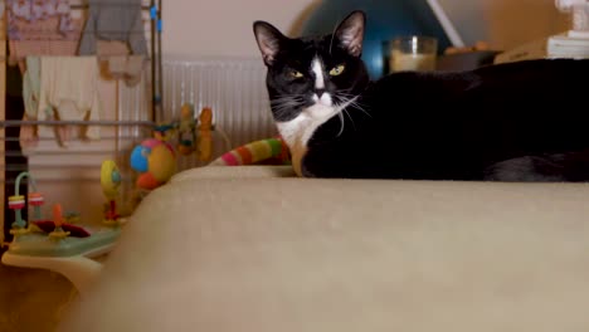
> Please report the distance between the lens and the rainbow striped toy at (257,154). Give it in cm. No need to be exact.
147 centimetres
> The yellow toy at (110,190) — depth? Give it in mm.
1715 millimetres
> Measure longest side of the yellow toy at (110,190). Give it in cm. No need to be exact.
14 centimetres
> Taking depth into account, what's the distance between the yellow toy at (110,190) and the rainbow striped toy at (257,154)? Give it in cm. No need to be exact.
43 centimetres
